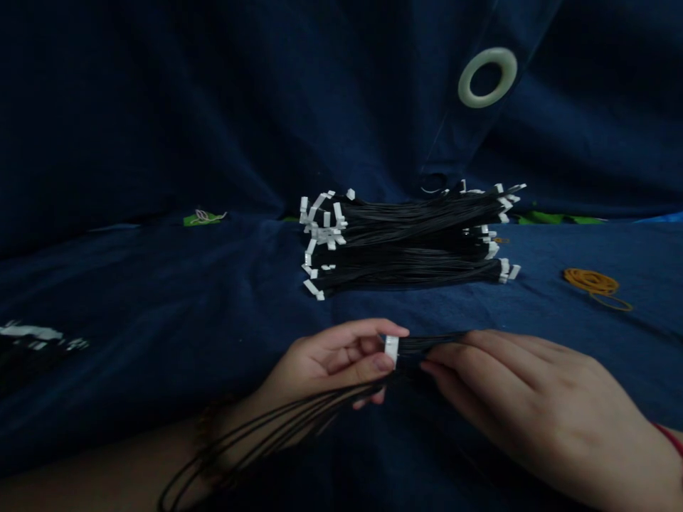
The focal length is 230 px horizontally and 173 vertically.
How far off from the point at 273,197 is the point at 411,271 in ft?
1.05

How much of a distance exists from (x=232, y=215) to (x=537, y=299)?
1.885 ft

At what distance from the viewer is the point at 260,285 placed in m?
0.33

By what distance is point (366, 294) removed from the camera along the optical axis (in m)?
0.30

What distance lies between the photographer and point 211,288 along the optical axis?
0.33 meters

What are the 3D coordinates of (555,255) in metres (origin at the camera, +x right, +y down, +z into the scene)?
(0.362, -0.002, 0.348)

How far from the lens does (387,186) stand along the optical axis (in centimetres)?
42.0

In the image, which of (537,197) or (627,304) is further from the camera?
(537,197)

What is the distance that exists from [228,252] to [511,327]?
431 millimetres

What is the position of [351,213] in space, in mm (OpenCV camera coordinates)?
(15, -79, 313)

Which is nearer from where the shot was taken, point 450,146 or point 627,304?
point 627,304

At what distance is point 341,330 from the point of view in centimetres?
16.1

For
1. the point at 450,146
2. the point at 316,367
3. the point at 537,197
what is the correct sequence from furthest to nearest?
the point at 537,197
the point at 450,146
the point at 316,367

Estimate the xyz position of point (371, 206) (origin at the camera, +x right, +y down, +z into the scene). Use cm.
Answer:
(4.3, -9.4, 32.1)

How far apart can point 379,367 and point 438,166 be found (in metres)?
0.42

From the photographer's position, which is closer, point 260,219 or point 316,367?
point 316,367

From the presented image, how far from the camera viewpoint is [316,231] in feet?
1.16

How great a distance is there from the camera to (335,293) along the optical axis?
0.990 feet

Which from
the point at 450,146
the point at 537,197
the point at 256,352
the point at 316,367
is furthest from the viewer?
the point at 537,197

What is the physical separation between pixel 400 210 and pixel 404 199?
13.8 cm

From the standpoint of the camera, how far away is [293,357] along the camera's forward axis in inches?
6.32

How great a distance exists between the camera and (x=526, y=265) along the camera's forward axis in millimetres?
336

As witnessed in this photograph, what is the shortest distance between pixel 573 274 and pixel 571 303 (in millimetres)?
79
